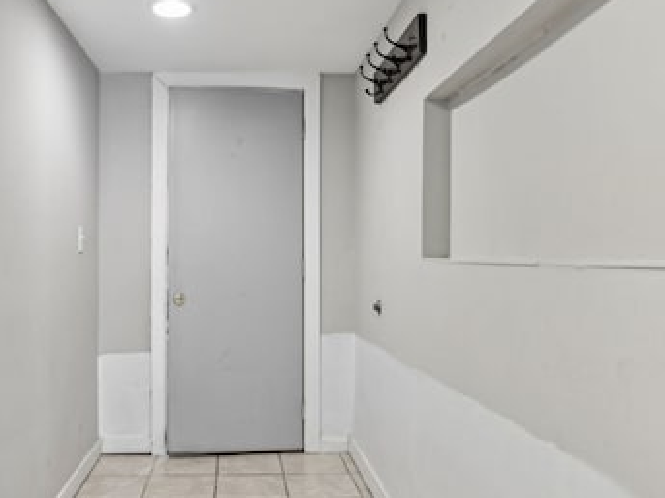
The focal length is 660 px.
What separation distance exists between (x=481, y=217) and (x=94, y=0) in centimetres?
181

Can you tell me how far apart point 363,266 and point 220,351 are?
3.16 feet

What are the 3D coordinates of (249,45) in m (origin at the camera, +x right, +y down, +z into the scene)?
(-0.43, -1.02, 3.33)

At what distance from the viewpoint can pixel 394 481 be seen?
289 centimetres

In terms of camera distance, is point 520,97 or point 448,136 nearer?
point 520,97

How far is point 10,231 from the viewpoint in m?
2.21

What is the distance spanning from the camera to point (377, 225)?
3.32 meters

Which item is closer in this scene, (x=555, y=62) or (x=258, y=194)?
(x=555, y=62)

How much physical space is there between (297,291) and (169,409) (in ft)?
3.35

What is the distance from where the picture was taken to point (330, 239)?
157 inches

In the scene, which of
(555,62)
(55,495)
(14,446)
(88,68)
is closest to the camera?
(555,62)

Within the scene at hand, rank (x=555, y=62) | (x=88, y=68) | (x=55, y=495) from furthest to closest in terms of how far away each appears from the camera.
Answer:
1. (x=88, y=68)
2. (x=55, y=495)
3. (x=555, y=62)

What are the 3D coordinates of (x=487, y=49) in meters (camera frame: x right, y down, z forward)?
(0.40, -0.54, 1.88)

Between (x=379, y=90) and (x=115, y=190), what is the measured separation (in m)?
1.64

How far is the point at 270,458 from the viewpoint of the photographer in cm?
380

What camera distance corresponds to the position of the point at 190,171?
3800 millimetres

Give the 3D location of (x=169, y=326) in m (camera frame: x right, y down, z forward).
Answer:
(-0.95, 0.45, 3.76)

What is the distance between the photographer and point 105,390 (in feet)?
12.1

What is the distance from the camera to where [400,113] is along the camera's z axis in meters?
2.86

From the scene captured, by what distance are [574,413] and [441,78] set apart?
4.03ft

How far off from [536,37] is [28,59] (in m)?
1.80

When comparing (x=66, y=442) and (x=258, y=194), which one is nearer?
(x=66, y=442)

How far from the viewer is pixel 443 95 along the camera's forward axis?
2.40 m
